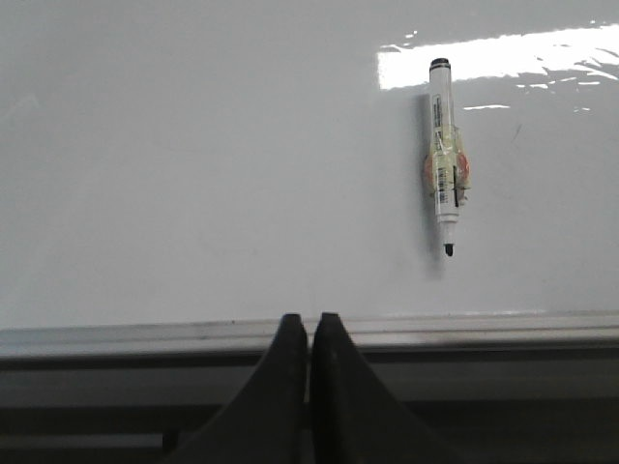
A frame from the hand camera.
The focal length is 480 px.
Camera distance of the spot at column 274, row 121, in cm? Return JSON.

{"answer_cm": 35.8}

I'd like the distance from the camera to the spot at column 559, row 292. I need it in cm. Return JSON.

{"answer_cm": 31.0}

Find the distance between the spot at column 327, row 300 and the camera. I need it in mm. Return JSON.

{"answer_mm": 317}

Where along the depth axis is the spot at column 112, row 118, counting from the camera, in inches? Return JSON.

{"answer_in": 14.4}

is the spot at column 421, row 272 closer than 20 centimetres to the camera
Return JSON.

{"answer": false}

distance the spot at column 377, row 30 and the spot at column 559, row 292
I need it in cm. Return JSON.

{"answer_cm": 23.1}

